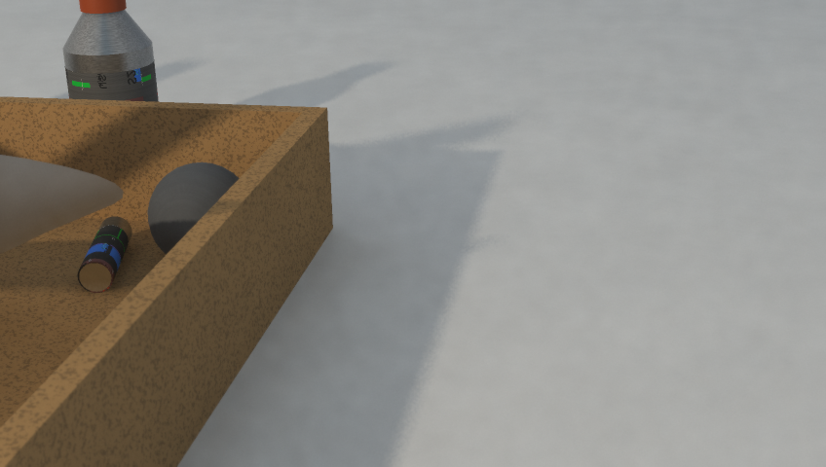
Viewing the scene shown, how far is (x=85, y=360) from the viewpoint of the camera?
14.94 inches

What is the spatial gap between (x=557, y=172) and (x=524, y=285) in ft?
0.607

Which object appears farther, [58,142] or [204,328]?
[58,142]

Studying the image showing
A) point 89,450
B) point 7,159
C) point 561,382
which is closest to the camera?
point 89,450

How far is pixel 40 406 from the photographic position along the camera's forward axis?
1.157 ft

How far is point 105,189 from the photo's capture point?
480mm

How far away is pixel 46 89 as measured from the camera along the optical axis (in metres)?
1.000

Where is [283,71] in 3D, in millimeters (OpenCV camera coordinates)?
(-118, -149, 1047)

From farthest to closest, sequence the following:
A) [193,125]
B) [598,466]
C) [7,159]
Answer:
[193,125] > [598,466] > [7,159]

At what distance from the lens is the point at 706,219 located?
0.690 m

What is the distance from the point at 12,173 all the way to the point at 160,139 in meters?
0.253

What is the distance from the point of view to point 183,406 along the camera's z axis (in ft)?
1.500

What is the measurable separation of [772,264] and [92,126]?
0.399 metres

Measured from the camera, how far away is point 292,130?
2.026ft

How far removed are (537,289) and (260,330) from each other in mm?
148

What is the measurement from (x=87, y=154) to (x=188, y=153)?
0.211 feet

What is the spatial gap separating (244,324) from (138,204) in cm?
19.5

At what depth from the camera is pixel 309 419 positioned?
1.591ft

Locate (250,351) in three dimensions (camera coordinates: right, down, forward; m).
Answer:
(-0.077, 0.056, 0.540)

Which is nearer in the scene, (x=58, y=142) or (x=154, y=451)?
(x=154, y=451)

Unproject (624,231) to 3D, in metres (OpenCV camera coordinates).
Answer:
(0.125, -0.001, 0.675)

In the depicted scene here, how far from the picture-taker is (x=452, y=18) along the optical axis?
1.253 m
